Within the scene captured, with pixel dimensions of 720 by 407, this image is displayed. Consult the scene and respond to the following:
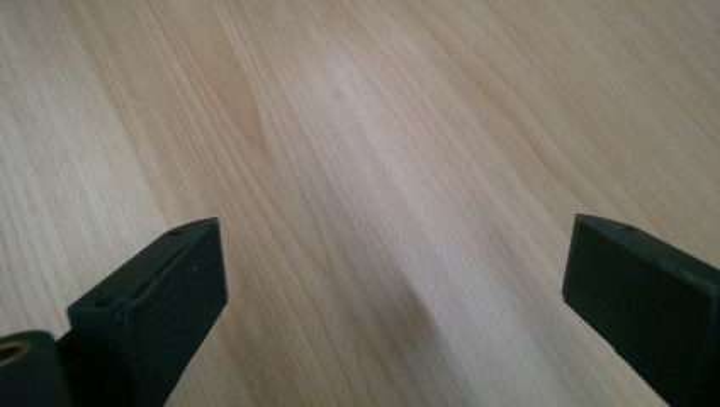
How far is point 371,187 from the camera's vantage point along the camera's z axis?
0.456 ft

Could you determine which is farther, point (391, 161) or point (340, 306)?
point (391, 161)

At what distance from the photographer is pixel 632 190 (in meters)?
0.17

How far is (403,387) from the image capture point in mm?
118

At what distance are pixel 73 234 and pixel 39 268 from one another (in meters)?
0.01

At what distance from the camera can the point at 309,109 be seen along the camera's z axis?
5.68 inches

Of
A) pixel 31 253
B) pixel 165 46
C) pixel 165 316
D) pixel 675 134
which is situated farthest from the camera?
pixel 675 134

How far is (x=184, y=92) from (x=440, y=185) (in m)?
0.10

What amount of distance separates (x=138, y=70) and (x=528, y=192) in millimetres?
160

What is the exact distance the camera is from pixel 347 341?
0.12 m

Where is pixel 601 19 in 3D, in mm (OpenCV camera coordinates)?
(140, -106, 211)

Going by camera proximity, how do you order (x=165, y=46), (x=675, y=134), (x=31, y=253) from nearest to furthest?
(x=31, y=253) < (x=165, y=46) < (x=675, y=134)

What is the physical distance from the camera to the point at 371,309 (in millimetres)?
124

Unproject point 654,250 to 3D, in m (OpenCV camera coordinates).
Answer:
(0.055, 0.009, 0.068)

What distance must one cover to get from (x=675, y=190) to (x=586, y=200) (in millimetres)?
55

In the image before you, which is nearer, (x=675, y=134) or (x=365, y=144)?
(x=365, y=144)

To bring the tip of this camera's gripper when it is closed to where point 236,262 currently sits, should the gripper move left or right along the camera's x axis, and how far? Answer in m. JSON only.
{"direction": "left", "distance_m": 0.048}

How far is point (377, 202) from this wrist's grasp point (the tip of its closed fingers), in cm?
2.6

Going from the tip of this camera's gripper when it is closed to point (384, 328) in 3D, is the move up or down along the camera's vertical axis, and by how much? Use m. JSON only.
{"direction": "down", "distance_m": 0.035}

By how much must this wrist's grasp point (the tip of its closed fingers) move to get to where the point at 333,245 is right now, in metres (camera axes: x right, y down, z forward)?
(-0.018, 0.008, 0.016)

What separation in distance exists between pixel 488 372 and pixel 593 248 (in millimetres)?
68

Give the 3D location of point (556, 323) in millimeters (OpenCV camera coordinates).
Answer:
(74, 45, 138)

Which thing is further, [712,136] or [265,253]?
[712,136]

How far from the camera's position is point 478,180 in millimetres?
152

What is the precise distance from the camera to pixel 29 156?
115 millimetres

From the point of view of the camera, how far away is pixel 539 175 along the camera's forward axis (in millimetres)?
160
